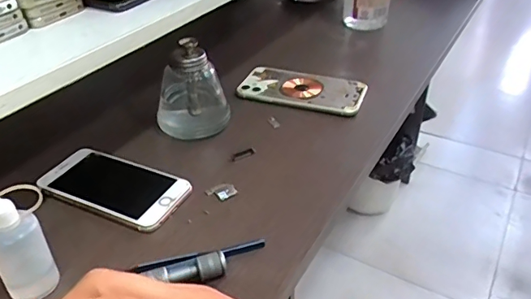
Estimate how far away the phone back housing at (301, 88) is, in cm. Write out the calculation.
Edge pixels: (242, 80), (363, 100)
Physical size ≈ 14.8 cm
Size in the image = √((363 − 242)² + (100 − 80)²) = 123 px
Focal length ≈ 470 px
Depth = focal length × physical size / size in the image = 470 × 14.8 / 123 = 56.6 cm
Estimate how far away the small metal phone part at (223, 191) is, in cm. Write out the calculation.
Edge pixels: (208, 195), (232, 184)
Physical size ≈ 2.4 cm
Size in the image = √((232 − 208)² + (195 − 184)²) = 26 px
Depth = focal length × physical size / size in the image = 470 × 2.4 / 26 = 43.4 cm
